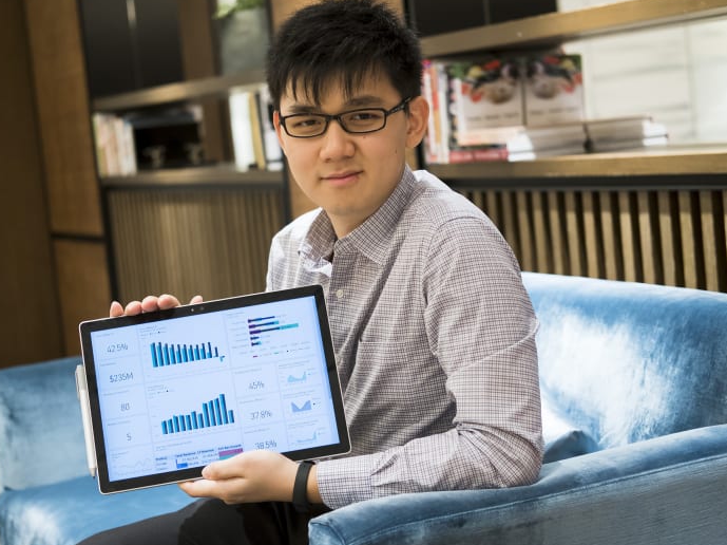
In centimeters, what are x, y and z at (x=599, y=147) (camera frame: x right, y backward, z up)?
(59, -270, 31)

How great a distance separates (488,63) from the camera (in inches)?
115

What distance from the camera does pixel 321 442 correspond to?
4.82 ft

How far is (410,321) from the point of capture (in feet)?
4.81

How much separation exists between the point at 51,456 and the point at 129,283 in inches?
124

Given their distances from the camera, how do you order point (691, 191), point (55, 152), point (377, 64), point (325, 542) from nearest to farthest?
point (325, 542), point (377, 64), point (691, 191), point (55, 152)

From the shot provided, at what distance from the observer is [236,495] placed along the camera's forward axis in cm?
138

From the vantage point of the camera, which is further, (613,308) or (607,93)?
(607,93)

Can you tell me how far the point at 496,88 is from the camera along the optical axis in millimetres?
2904

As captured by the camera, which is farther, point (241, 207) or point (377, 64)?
point (241, 207)

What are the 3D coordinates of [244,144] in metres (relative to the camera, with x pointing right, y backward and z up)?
(-0.47, -4.26, 0.51)

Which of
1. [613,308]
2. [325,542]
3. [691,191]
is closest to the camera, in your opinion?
[325,542]

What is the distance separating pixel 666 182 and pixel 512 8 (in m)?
1.03

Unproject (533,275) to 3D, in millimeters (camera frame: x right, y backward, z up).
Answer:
(332, -2103, -5)

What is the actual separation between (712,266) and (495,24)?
3.09ft

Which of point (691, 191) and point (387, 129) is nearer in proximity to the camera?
point (387, 129)

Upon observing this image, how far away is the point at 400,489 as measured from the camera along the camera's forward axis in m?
1.34

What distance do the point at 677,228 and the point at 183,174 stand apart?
9.02 ft

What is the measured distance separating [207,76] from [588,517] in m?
3.95

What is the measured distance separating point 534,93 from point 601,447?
1427mm

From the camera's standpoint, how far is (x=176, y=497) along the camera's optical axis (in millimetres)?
2199

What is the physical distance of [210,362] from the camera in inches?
59.8

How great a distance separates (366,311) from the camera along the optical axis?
1.54 m
